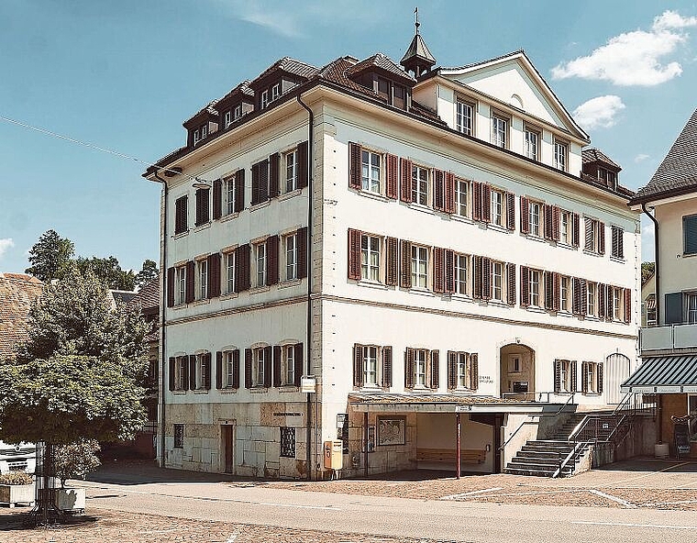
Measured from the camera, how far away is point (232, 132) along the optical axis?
124ft

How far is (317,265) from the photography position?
33375 mm

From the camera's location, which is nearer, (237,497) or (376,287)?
(237,497)

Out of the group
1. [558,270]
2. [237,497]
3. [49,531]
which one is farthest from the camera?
[558,270]

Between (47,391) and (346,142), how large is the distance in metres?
17.6

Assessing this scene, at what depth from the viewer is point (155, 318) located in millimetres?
49969

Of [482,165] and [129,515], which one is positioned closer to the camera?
[129,515]

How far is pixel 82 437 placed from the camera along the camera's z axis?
2055 cm

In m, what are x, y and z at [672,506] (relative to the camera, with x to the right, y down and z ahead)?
(7.19, 5.22, 21.58)

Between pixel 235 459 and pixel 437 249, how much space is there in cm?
1107

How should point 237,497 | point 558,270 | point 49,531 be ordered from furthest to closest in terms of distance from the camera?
point 558,270, point 237,497, point 49,531

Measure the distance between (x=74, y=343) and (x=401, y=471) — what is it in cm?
1558

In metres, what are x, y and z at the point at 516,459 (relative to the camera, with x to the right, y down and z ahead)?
(5.60, 6.24, 32.38)

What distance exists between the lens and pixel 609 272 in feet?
155

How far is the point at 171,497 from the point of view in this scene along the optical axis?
27.4 metres

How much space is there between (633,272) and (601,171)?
5385 millimetres

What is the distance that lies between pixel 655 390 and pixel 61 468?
66.1 ft

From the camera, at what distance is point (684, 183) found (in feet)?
122

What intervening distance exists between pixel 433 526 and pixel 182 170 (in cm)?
2688

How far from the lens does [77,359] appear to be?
20.9m

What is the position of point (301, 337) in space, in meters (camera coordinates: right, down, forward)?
(-1.64, 2.31, 33.88)

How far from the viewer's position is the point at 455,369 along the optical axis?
123ft

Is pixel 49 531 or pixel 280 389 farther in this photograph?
pixel 280 389
